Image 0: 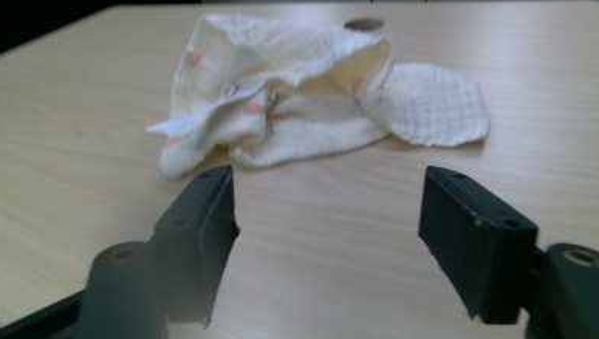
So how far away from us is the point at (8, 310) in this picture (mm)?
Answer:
I'd say 174 mm.
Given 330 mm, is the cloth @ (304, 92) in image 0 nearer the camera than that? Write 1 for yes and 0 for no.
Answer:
1
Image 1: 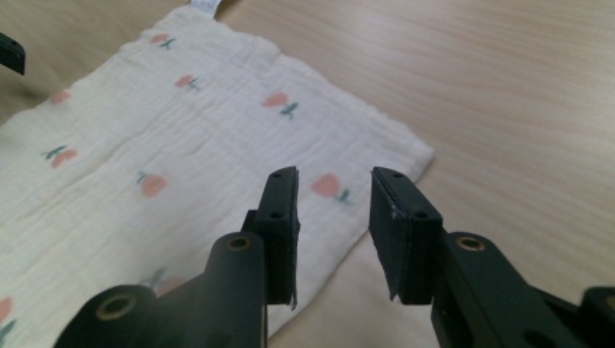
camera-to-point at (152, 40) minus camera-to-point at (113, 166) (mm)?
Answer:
The gap is 79 mm.
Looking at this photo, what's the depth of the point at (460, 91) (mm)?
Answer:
Roughly 195 mm.
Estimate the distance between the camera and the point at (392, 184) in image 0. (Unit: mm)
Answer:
It's roughly 203 mm from the lens.
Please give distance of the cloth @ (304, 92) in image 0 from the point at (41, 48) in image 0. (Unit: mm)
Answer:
Looks like 513 mm.
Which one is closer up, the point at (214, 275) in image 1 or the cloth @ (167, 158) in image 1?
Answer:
The point at (214, 275) in image 1, I think.
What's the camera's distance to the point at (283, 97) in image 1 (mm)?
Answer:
Roughly 217 mm from the viewpoint.
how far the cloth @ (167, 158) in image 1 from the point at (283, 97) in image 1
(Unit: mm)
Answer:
Roughly 87 mm.
